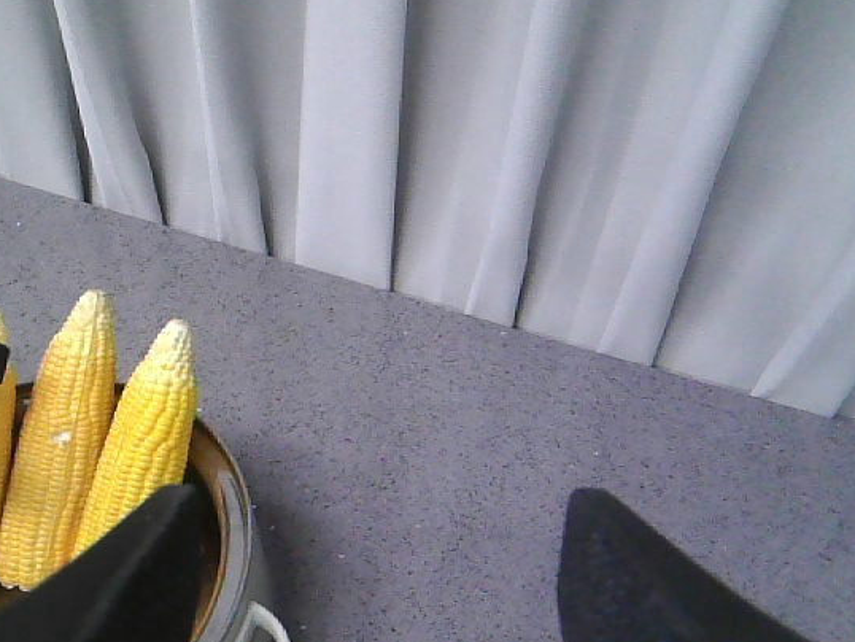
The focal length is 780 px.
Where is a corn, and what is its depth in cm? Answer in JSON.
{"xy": [65, 421], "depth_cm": 44.2}
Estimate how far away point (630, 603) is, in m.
0.091
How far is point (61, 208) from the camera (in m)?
0.821
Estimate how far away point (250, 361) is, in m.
0.689
